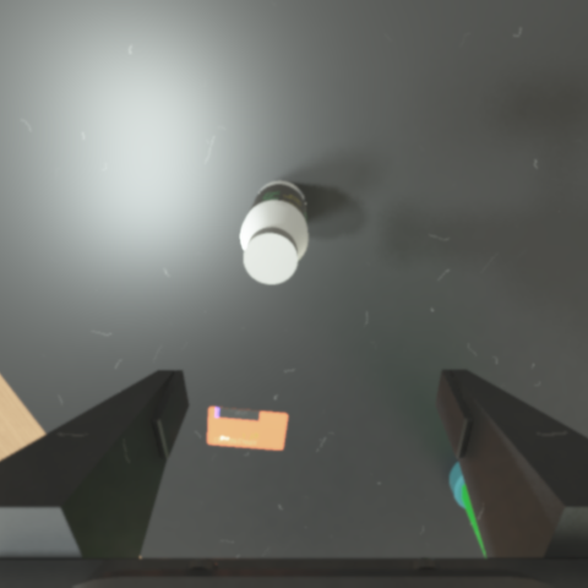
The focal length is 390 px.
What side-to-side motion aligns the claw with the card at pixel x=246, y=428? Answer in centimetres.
Should be 7.2 cm left.
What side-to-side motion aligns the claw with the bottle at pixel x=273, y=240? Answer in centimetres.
Should be 2.1 cm left.
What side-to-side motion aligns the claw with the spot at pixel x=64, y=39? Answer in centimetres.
Should be 17.8 cm left.
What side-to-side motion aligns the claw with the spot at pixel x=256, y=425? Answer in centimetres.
Should be 6.1 cm left.
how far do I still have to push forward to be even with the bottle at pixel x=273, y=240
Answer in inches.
About 4.5 in, forward only.
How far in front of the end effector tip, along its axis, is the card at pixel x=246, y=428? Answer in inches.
Something like 9.2 in.
